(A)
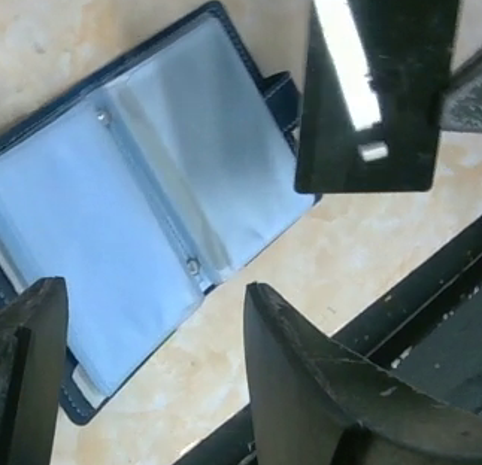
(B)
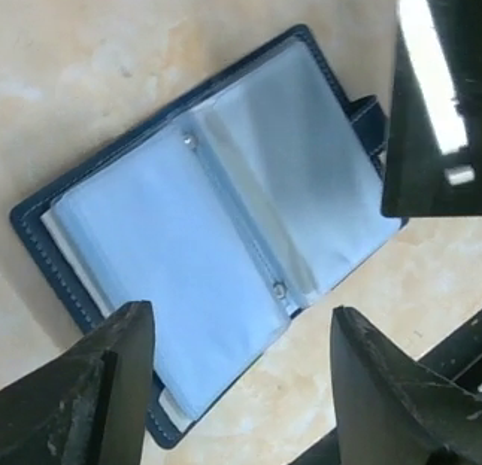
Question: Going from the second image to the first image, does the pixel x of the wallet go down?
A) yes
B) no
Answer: A) yes

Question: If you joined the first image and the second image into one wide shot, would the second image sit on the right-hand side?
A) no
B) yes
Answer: A) no

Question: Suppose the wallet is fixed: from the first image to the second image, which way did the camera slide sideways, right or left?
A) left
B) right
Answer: A) left

